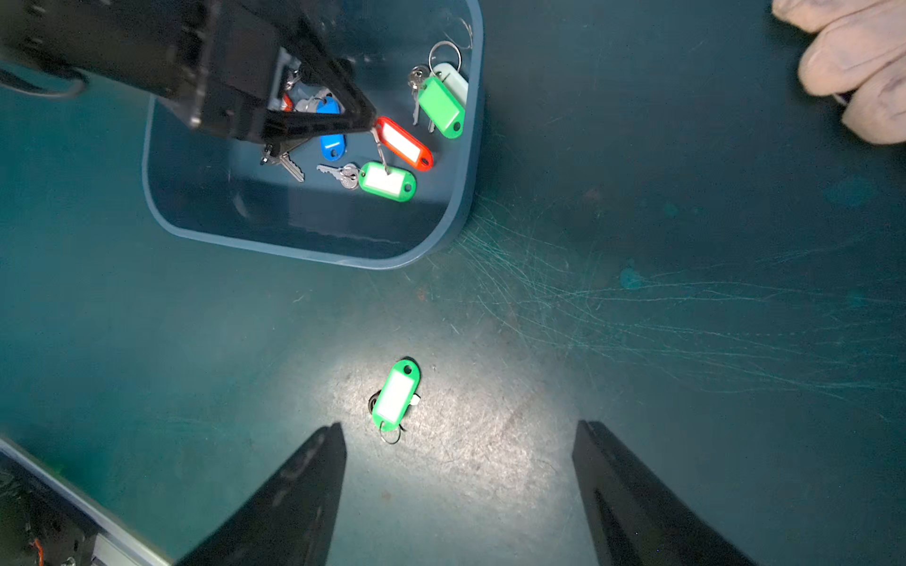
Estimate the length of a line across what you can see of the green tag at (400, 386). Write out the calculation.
Real size ~ 5.6 cm
Opposite edges: (379, 430), (413, 362)
Size in pixels = sqrt((413 - 379)**2 + (430 - 362)**2) = 76 px
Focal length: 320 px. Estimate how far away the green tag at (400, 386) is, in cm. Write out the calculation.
Depth = focal length * real size / size in pixels = 320 * 5.6 / 76 = 23.6 cm
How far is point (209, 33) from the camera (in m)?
0.13
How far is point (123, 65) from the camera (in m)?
0.13
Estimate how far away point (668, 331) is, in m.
0.20
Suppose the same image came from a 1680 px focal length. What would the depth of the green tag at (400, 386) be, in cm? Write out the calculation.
Depth = focal length * real size / size in pixels = 1680 * 5.6 / 76 = 123.8 cm
